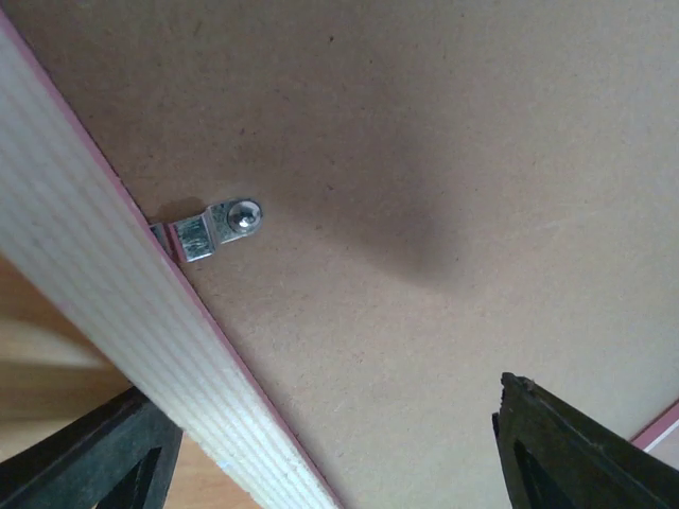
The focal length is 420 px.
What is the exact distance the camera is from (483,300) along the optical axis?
5.31 inches

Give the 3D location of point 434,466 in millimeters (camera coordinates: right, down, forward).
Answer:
(41, 89, 171)

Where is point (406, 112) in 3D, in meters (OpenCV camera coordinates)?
(0.015, -0.030, 0.090)

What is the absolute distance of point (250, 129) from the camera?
75 millimetres

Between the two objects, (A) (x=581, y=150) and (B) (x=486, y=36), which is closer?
(B) (x=486, y=36)

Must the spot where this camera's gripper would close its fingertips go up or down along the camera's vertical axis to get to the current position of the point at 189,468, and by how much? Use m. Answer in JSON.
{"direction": "down", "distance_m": 0.026}

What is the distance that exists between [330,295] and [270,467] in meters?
0.044

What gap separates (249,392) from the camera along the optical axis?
0.084 m

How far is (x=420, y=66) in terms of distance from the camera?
0.086m

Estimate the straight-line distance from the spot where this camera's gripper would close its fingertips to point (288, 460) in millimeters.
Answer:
23

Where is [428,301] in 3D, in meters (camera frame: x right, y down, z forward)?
(0.027, 0.015, 0.122)

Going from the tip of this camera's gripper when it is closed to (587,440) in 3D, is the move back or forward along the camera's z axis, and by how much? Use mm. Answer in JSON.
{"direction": "back", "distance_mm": 33}

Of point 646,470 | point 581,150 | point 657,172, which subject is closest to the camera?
point 646,470

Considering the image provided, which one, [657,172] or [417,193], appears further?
[657,172]

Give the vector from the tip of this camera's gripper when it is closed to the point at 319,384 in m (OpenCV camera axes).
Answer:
(-0.005, 0.004, 0.022)

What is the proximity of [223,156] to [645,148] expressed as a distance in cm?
14.7

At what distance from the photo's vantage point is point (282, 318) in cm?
10.0

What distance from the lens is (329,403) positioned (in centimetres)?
12.3

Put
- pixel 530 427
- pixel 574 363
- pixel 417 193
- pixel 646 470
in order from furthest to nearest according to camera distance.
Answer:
pixel 574 363
pixel 417 193
pixel 530 427
pixel 646 470

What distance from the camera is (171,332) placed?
7.1 centimetres

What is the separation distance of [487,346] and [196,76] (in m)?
0.128

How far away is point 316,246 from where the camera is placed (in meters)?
0.095

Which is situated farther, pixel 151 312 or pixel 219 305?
pixel 219 305

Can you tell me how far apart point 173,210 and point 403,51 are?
54mm

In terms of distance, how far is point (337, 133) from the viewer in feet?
0.278

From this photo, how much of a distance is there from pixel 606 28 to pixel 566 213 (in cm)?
5.5

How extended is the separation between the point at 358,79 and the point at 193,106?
32 mm
